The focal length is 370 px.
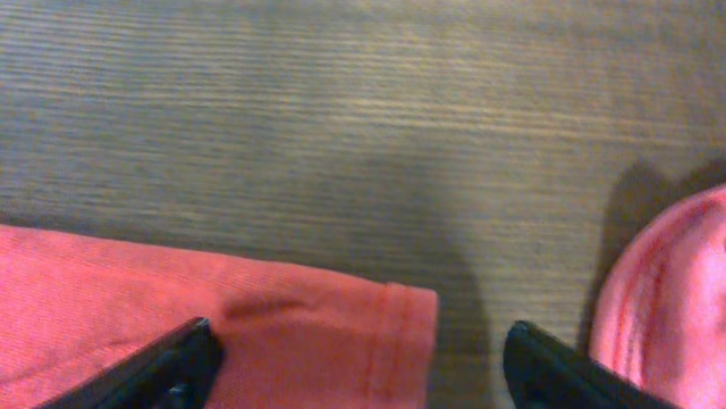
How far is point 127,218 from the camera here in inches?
4.18

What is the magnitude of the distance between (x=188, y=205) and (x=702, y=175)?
0.17 metres

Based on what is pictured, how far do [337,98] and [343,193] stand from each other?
0.03 m

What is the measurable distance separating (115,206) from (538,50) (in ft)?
0.51

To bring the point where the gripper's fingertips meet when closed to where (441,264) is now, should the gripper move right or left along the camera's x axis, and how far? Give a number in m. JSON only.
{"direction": "right", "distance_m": 0.025}

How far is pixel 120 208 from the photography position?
4.21 inches

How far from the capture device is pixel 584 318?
110 mm

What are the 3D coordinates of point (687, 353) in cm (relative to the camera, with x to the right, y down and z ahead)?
(8.5, 3.9, 9.5)

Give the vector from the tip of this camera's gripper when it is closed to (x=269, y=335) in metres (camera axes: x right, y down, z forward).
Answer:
(-0.023, 0.000, 0.001)

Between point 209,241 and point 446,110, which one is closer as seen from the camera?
point 209,241

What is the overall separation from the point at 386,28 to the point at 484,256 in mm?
89

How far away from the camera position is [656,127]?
134mm

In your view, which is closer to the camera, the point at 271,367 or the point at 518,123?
the point at 271,367

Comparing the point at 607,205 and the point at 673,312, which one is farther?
the point at 607,205

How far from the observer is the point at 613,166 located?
12.7 cm

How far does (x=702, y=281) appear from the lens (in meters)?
0.10

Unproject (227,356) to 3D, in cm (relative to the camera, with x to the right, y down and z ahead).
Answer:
(-3.4, 4.0, 9.5)

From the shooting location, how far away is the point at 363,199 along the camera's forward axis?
0.12 meters

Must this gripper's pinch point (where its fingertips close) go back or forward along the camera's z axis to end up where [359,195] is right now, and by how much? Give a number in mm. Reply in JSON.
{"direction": "forward", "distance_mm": 20}

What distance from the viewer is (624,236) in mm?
120

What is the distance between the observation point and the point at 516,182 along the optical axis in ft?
0.40

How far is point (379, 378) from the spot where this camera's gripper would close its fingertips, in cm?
1.2

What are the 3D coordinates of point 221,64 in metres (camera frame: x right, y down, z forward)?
(-0.047, -0.048, 0.125)

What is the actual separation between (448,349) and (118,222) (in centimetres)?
10.2

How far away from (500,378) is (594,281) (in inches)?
1.71
